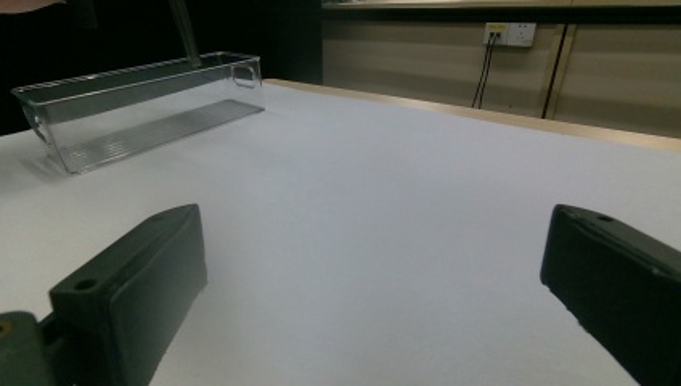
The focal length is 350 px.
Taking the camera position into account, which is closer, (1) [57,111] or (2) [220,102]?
(1) [57,111]

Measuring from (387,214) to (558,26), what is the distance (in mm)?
1337

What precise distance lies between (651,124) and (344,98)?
4.168 feet

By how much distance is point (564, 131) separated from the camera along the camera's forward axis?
42.1 centimetres

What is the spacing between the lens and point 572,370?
0.499ft

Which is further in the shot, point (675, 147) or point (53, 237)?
point (675, 147)

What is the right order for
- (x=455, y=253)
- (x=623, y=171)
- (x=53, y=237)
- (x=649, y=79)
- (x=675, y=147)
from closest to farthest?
(x=455, y=253)
(x=53, y=237)
(x=623, y=171)
(x=675, y=147)
(x=649, y=79)

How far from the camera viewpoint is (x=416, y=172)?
1.042ft

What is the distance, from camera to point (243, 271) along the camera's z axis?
0.717 ft

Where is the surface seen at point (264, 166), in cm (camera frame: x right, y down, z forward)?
(-7.5, -2.6, 34.5)

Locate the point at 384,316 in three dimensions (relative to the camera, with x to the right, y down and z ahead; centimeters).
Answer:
(2.3, 6.5, 18.3)

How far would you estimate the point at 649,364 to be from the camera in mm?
64

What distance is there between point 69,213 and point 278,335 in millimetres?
230

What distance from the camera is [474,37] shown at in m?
1.36

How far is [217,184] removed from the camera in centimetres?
31.7

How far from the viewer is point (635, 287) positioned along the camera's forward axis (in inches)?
2.57

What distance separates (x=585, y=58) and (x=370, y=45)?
85.5 cm
